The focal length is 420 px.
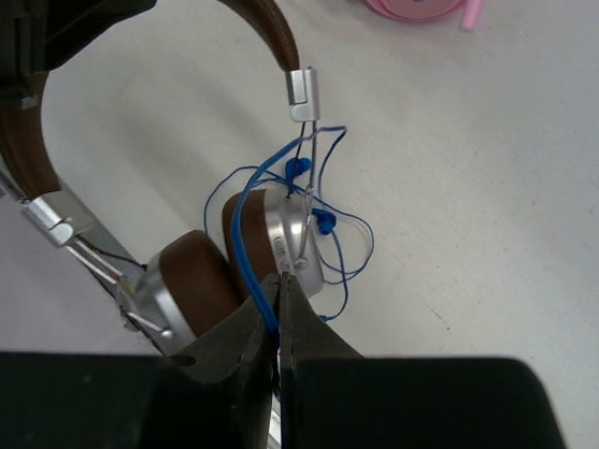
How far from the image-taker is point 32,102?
0.185 meters

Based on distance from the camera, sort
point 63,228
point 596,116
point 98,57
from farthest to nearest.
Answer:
point 98,57, point 596,116, point 63,228

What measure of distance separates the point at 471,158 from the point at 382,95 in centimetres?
9.6

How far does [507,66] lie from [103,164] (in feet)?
1.217

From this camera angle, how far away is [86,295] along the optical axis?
1.207 feet

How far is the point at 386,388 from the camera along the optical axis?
0.108 feet

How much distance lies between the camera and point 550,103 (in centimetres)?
36.9

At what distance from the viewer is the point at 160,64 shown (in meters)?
0.387

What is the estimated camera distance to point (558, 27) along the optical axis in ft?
1.230

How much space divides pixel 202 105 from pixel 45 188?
0.194m

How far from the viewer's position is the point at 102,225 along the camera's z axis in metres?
0.376

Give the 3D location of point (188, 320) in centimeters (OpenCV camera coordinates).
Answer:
(-5.4, 4.7, 20.4)

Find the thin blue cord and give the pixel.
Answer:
(236, 226)

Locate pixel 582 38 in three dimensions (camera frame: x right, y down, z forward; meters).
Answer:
(0.250, -0.165, 0.373)

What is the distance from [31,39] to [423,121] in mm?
298

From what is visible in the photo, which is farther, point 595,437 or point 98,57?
point 98,57

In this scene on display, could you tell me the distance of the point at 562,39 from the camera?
37.4 centimetres

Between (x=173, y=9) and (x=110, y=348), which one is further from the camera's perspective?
(x=173, y=9)
